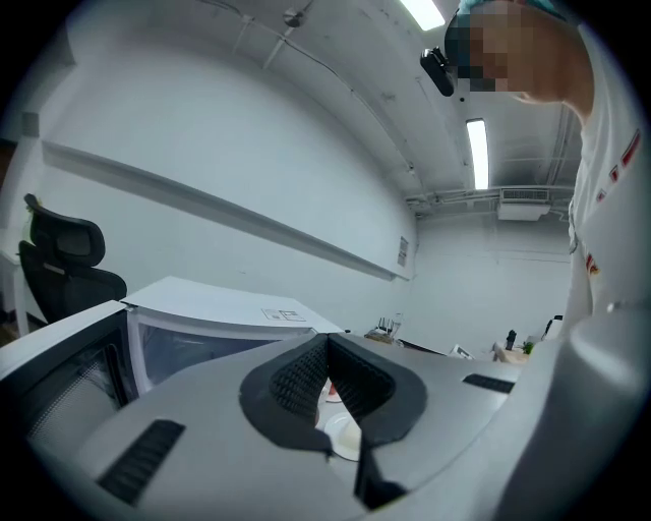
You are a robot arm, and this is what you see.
Does the spot at pixel x=335, y=120 or the spot at pixel x=463, y=291 sit farther from the camera? The spot at pixel x=463, y=291
How far would I have to move to get from the spot at pixel x=272, y=233 to the spot at pixel x=335, y=120 in a straight line? 1.71 m
Where along the depth axis is the spot at pixel x=363, y=231, counting from the camera? 1.99 m
How far into the scene is the spot at pixel x=215, y=217, counting from the camera? 1.05 m
Give me the range from the camera to the spot at pixel x=260, y=134. 1.08 m
Please report the distance between the lens and the spot at pixel x=219, y=165. 0.92 m
